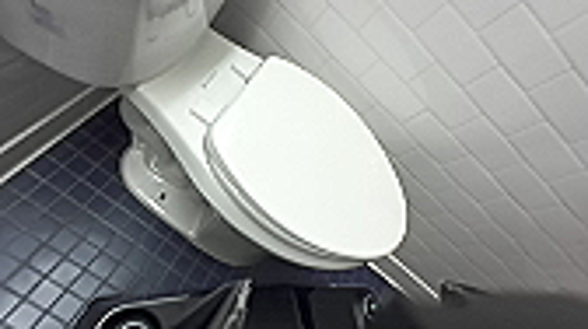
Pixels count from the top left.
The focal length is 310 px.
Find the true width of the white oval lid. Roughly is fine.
Maybe 40 cm.
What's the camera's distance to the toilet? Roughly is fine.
Depth: 50 cm.
